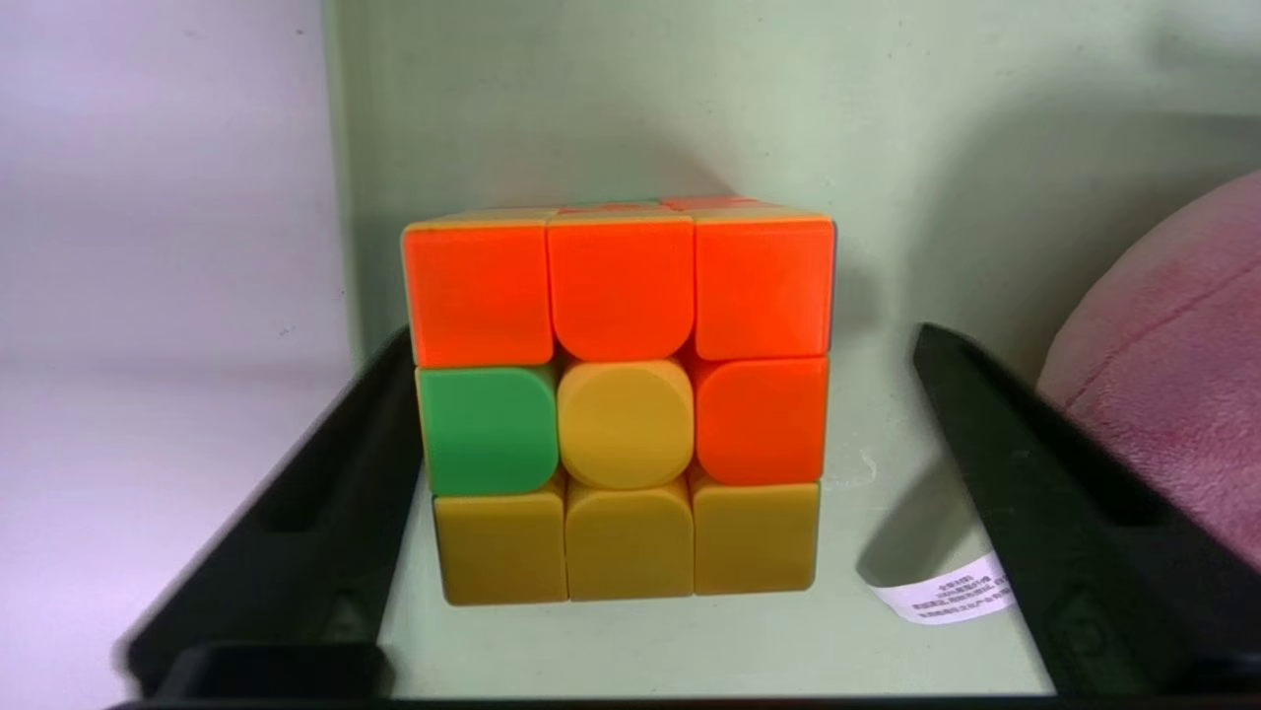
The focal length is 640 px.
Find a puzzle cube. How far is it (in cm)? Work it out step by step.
Location: (625, 423)
Endpoints: (557, 428), (693, 422)
Apparent size = √((693 - 557)² + (428 - 422)²) = 136 px
Real size ≈ 1.9 cm
Distance = focal length × real size / apparent size = 640 × 1.9 / 136 = 8.9 cm
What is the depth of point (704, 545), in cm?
9.3
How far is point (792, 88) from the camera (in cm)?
12.9
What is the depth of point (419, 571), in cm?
15.4
